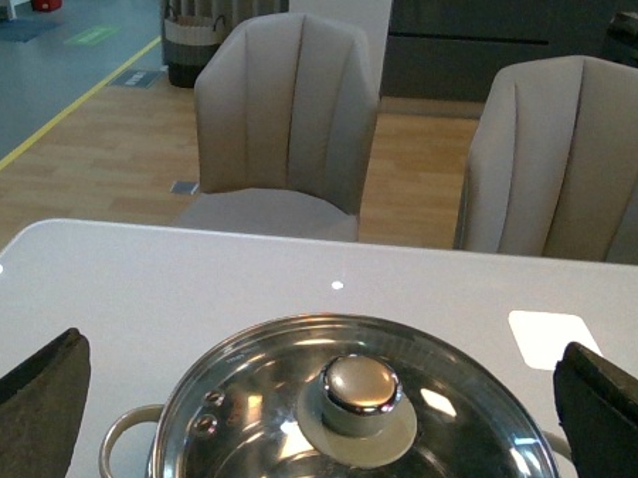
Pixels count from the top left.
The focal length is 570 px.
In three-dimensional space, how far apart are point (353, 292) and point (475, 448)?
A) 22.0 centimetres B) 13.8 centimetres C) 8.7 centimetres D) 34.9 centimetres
D)
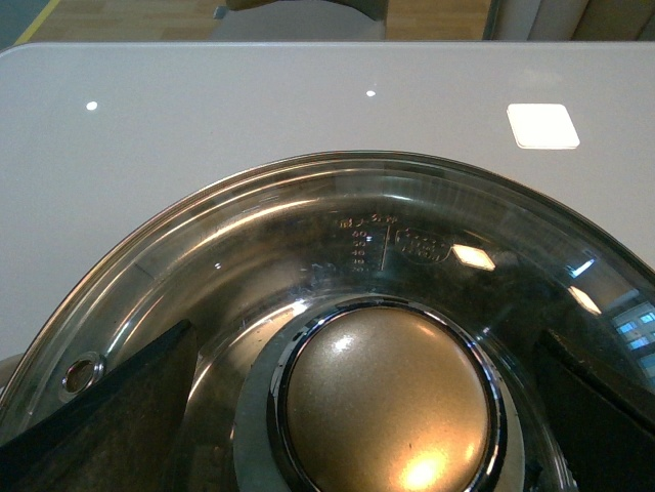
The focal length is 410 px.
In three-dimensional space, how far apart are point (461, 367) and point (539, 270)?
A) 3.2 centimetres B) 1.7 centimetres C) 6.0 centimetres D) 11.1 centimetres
D)
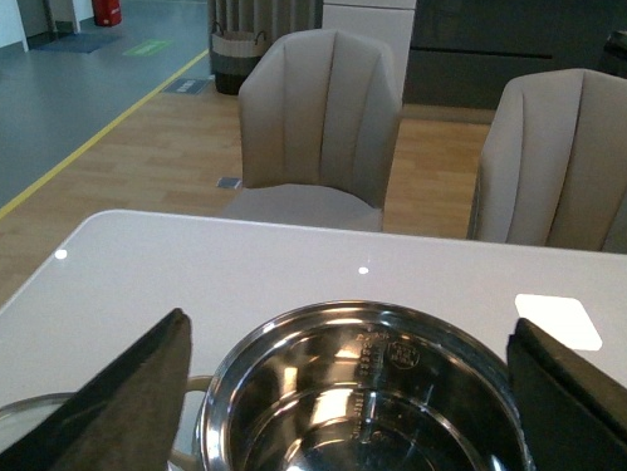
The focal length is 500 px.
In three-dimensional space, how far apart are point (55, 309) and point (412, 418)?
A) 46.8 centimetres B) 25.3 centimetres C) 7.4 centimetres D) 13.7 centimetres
A)
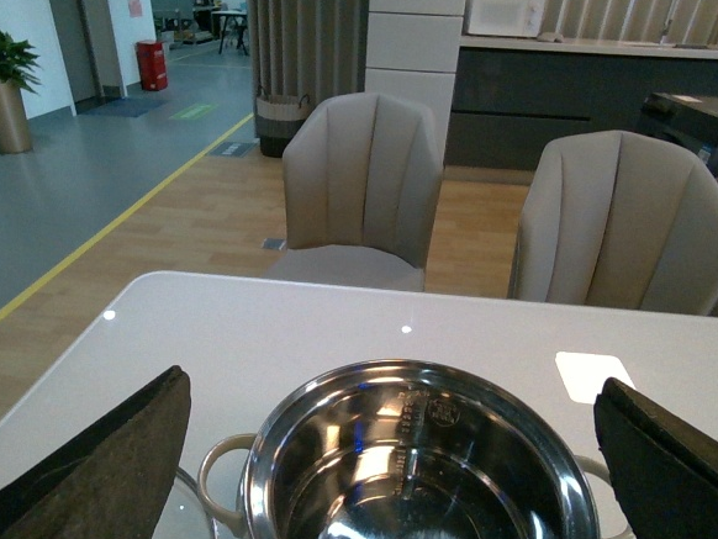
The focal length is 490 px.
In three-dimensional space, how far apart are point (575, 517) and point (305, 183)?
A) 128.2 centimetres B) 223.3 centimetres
A)
